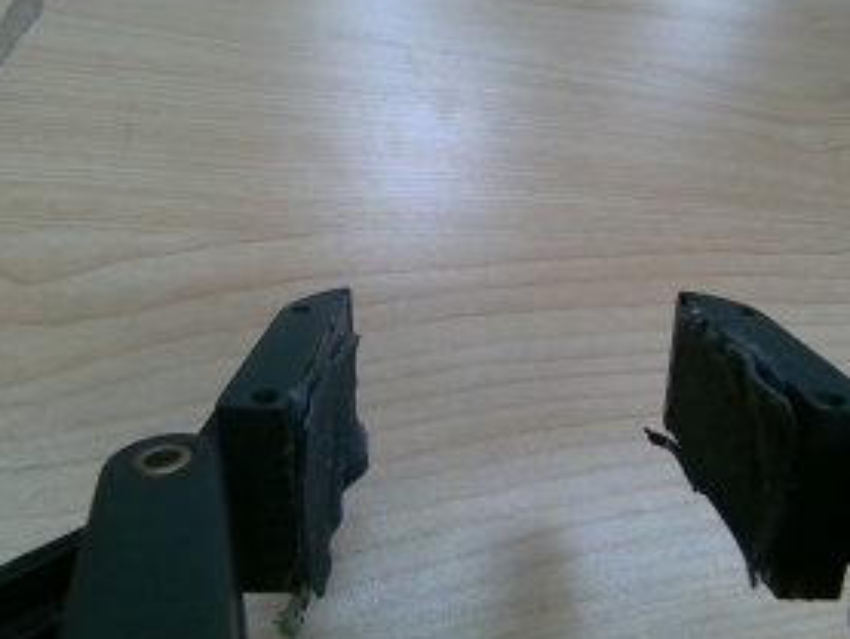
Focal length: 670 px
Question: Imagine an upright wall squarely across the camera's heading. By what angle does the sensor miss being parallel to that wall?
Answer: 49°

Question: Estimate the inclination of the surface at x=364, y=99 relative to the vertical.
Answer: 90°

